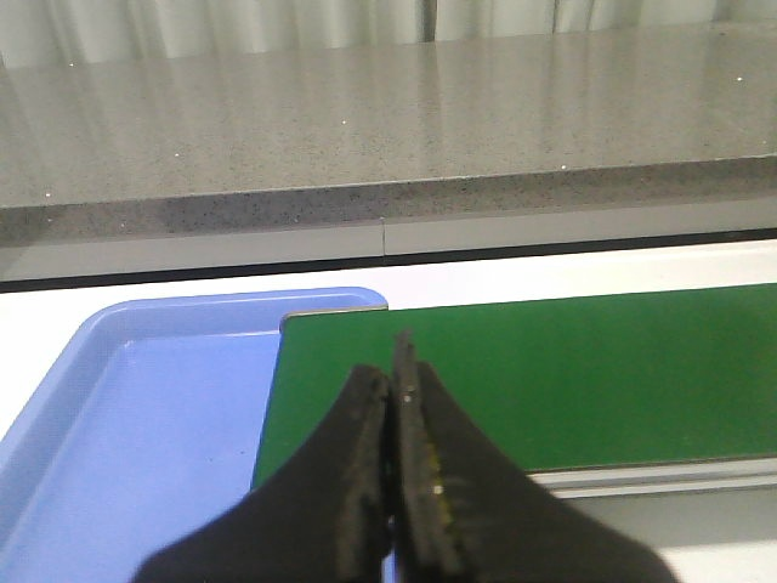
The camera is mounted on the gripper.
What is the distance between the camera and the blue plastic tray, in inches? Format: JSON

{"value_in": 17.4}

